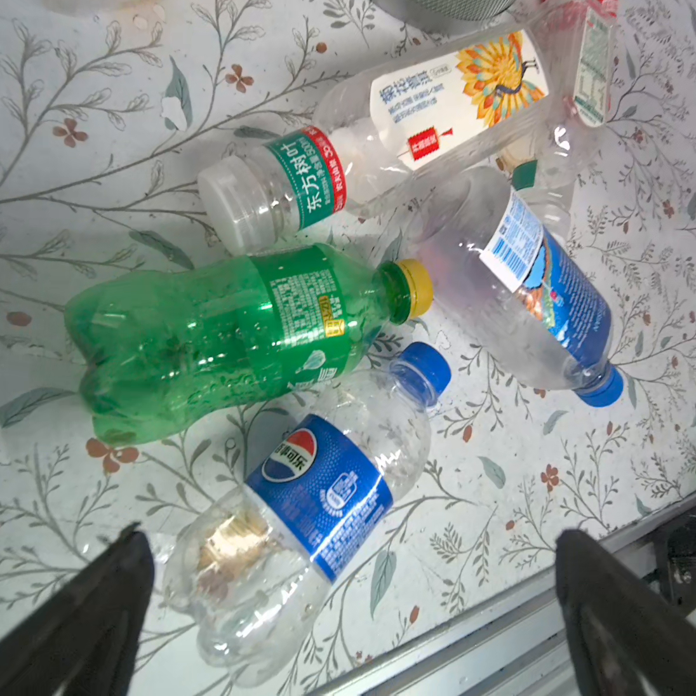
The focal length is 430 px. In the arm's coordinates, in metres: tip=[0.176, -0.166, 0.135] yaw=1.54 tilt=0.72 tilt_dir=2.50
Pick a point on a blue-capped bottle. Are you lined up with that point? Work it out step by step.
Blue-capped bottle: at (261, 554)
Going straight down, the gripper lands at: (232, 449)
Gap right in the image ≈ 0.002 m
Gap up in the image ≈ -0.028 m
Image right, in the arm's axes = (cos(yaw), sin(yaw)) = (cos(1.54), sin(1.54)) = (0.031, 1.000)
Image up, in the arm's axes = (-sin(yaw), cos(yaw)) = (-1.000, 0.031)
Move = gap right × image right + gap up × image up = 0.002 × (0.031, 1.000) + (-0.028) × (-1.000, 0.031) = (0.028, 0.001) m
New position = tip + move = (0.176, -0.166) + (0.028, 0.001) = (0.204, -0.165) m
Length of the move = √(0.028² + 0.001²) = 0.028 m
Lined up (within 0.02 m)? 0.028 ≥ 0.02, so no
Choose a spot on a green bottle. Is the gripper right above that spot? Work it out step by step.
Green bottle: at (227, 334)
Going straight down, the gripper lands at: (232, 449)
Gap right in the image ≈ -0.015 m
Gap up in the image ≈ 0.050 m
Image right, in the arm's axes = (cos(yaw), sin(yaw)) = (cos(1.54), sin(1.54)) = (0.031, 1.000)
Image up, in the arm's axes = (-sin(yaw), cos(yaw)) = (-1.000, 0.031)
Move = gap right × image right + gap up × image up = -0.015 × (0.031, 1.000) + 0.050 × (-1.000, 0.031) = (-0.050, -0.013) m
New position = tip + move = (0.176, -0.166) + (-0.050, -0.013) = (0.126, -0.179) m
Length of the move = √((-0.050)² + (-0.013)²) = 0.052 m
Lined up (within 0.02 m)? 0.052 ≥ 0.02, so no
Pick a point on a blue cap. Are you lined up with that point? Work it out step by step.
Blue cap: at (418, 355)
Going straight down, the gripper lands at: (232, 449)
Gap right in the image ≈ 0.088 m
Gap up in the image ≈ 0.043 m
Image right, in the arm's axes = (cos(yaw), sin(yaw)) = (cos(1.54), sin(1.54)) = (0.031, 1.000)
Image up, in the arm's axes = (-sin(yaw), cos(yaw)) = (-1.000, 0.031)
Move = gap right × image right + gap up × image up = 0.088 × (0.031, 1.000) + 0.043 × (-1.000, 0.031) = (-0.040, 0.089) m
New position = tip + move = (0.176, -0.166) + (-0.040, 0.089) = (0.136, -0.077) m
Length of the move = √((-0.040)² + 0.089²) = 0.098 m
Lined up (within 0.02 m)? 0.098 ≥ 0.02, so no
